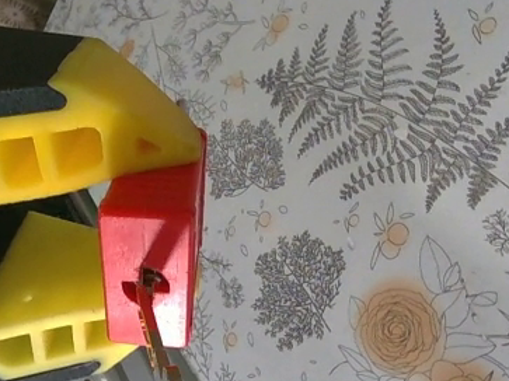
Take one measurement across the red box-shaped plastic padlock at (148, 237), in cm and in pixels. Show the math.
Actual span ≈ 2.1 cm
Endpoints: (100, 235), (201, 240)
Span in the image = √((201 - 100)² + (240 - 235)²) = 101 px
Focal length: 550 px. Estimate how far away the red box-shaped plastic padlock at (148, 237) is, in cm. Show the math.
Depth = focal length × actual span / span in the image = 550 × 2.1 / 101 = 11.4 cm
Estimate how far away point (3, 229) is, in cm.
16.8
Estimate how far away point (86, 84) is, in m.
0.113
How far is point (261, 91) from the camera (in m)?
0.336
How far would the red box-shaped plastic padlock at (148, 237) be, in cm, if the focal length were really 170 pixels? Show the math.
Depth = focal length × actual span / span in the image = 170 × 2.1 / 101 = 3.5 cm
